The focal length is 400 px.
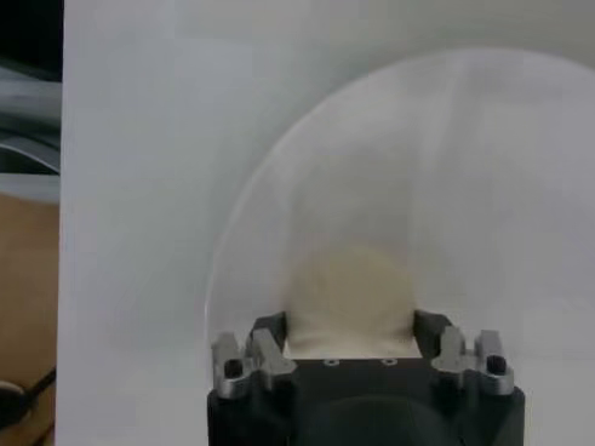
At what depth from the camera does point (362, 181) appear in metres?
0.23

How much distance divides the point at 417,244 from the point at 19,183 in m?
0.77

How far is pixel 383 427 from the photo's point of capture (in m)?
0.12

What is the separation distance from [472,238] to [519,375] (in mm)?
91

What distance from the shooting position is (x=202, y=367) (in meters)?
0.24

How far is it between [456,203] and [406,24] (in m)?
0.11

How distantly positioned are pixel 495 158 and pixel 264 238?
0.463 ft

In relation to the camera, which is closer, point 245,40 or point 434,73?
point 434,73

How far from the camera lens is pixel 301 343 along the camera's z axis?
0.23 metres

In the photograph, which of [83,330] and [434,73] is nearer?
[434,73]

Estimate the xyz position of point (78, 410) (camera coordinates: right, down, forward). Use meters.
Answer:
(-0.130, 0.112, 0.246)

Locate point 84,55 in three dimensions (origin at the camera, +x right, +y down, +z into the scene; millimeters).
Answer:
(-124, -98, 245)

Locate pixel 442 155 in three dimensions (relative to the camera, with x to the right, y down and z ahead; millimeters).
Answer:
(84, -39, 225)

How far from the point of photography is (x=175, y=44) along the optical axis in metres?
0.24

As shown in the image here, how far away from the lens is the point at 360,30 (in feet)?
0.78

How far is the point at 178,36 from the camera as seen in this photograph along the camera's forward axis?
243mm

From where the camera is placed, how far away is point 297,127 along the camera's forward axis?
217 millimetres

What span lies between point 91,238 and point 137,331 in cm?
6.1

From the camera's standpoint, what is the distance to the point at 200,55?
242 millimetres

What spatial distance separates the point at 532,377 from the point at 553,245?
83mm
